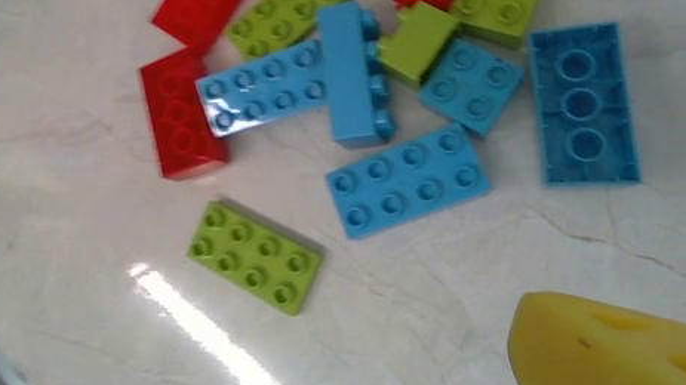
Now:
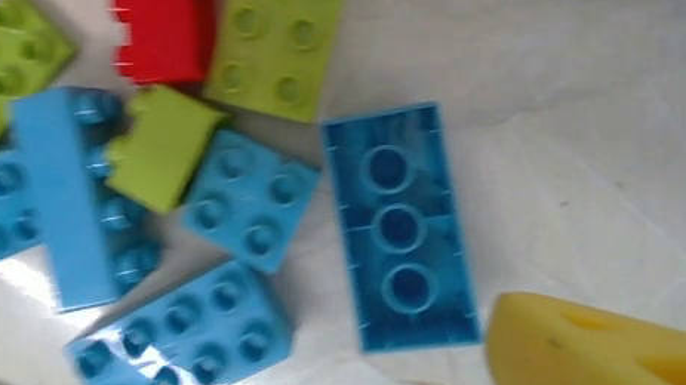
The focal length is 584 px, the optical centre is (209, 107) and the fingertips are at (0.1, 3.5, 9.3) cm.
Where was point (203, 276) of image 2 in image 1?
[430, 133]
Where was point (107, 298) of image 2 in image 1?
[366, 133]
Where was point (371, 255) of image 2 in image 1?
[558, 123]
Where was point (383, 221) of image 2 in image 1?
[570, 99]
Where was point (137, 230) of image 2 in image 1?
[387, 103]
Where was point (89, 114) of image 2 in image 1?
[368, 20]
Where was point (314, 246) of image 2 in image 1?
[511, 132]
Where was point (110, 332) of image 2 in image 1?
[358, 164]
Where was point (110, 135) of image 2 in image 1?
[379, 35]
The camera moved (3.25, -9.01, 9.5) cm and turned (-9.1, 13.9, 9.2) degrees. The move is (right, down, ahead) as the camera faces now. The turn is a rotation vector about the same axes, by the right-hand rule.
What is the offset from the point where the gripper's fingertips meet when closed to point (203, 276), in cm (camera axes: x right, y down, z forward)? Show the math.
In image 1: (430, 133)
Lens distortion: small
Without the rotation = (430, 133) rotated by (9.1, -13.9, -9.2) degrees = (274, 18)
Parallax in y = 18 − 276 = -258 px
Pixels from centre = 18 − 107 = -89 px
Depth = (focal length × move down − pixels from centre × move ahead) ÷ parallax = (584 × (-9.01) − (-89) × 9.5) ÷ (-258) = (-5261.84 − (-845.5)) ÷ (-258) = -4416.34 ÷ (-258) = 17.1 cm
Right of the camera = (x − centre x) × depth ÷ focal length = (203 − 209) × 17.1 ÷ 584 = -0.2 cm
Down from the camera = (y − centre y) × depth ÷ focal length = (276 − 107) × 17.1 ÷ 584 = 4.9 cm
Offset = (right, down, depth) − fingertips = (-0.2, 4.9, 17.1) − (0.1, 3.5, 9.3) = (-0.3, 1.4, 7.8) cm
Would closing now pinch that exact spot? no
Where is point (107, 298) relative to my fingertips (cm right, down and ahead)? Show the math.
In image 1: (366, 133)
Lens distortion: small
Without the rotation = (366, 133) rotated by (9.1, -13.9, -9.2) degrees = (216, 27)
Parallax in y = 27 − 298 = -271 px
Pixels from centre = 27 − 107 = -80 px
Depth = (focal length × move down − pixels from centre × move ahead) ÷ parallax = (584 × (-9.01) − (-80) × 9.5) ÷ (-271) = (-5261.84 − (-760)) ÷ (-271) = -4501.84 ÷ (-271) = 16.6 cm
Right of the camera = (x − centre x) × depth ÷ focal length = (107 − 209) × 16.6 ÷ 584 = -2.9 cm
Down from the camera = (y − centre y) × depth ÷ focal length = (298 − 107) × 16.6 ÷ 584 = 5.4 cm
Offset = (right, down, depth) − fingertips = (-2.9, 5.4, 16.6) − (0.1, 3.5, 9.3) = (-3.0, 1.9, 7.3) cm
Would closing now pinch that exact spot? no
